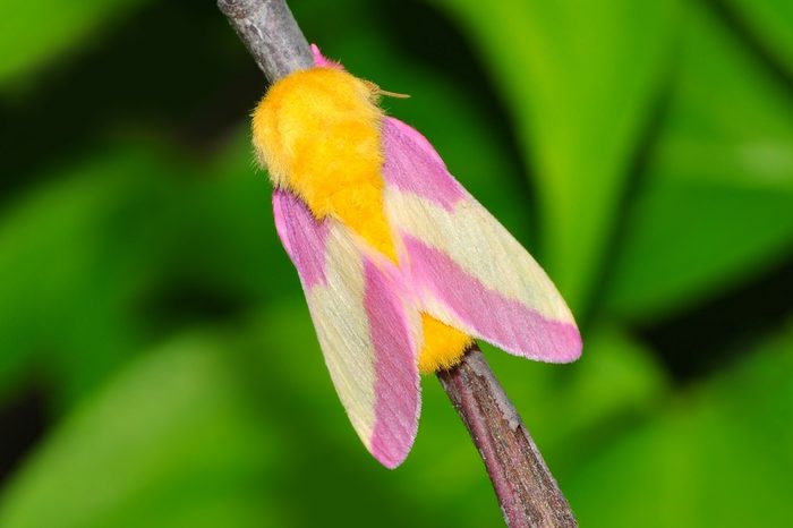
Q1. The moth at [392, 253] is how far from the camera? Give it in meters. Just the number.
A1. 0.096

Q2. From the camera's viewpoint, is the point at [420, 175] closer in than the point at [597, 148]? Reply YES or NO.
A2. YES

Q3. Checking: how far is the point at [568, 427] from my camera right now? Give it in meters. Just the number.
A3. 0.137

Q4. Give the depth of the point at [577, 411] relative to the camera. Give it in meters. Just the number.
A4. 0.139

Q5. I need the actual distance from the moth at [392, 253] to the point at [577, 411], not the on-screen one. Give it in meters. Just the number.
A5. 0.047

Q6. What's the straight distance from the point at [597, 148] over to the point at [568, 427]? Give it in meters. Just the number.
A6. 0.026

